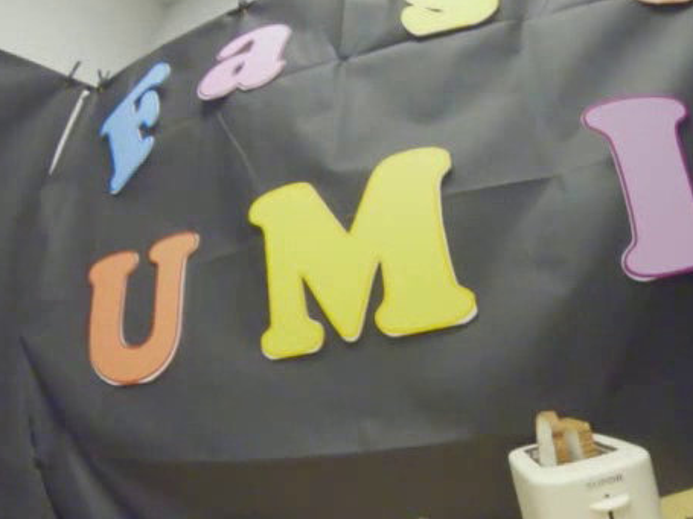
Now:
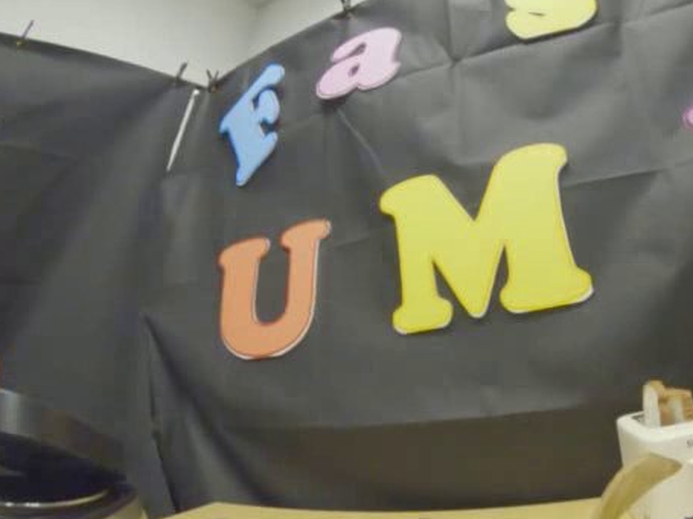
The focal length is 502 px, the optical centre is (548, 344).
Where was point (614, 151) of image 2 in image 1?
[504, 156]
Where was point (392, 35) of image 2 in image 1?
[282, 32]
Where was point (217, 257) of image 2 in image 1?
[86, 273]
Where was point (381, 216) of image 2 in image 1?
[250, 228]
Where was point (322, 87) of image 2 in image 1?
[203, 87]
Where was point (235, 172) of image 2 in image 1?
[110, 179]
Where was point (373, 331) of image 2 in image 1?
[242, 355]
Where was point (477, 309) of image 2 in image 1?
[350, 332]
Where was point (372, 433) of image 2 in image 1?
[245, 469]
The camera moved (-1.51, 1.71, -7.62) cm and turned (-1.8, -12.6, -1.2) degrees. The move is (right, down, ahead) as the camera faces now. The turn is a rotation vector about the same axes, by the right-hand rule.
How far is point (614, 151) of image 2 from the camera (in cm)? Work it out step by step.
In image 1: (504, 156)
Lens distortion: too large to triangulate
Depth by eye ≈ 78.0 cm
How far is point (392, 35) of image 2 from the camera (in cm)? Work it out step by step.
In image 1: (282, 32)
Lens distortion: too large to triangulate
Depth by eye ≈ 97.0 cm
